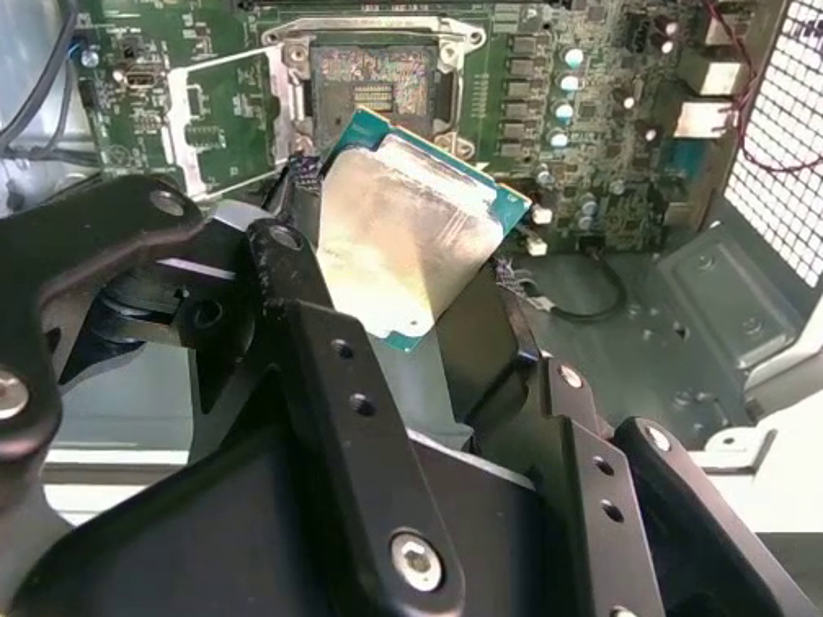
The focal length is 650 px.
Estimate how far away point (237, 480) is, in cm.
6.9
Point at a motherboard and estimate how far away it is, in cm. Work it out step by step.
Position in the image: (524, 31)
Edge pixels: (79, 71), (735, 71)
Span in the image = 735 - 79 = 656 px
Physical span: about 29.8 cm
Distance = focal length * physical span / span in the image = 650 * 29.8 / 656 = 29.5 cm
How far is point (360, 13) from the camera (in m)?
0.290
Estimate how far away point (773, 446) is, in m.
0.238
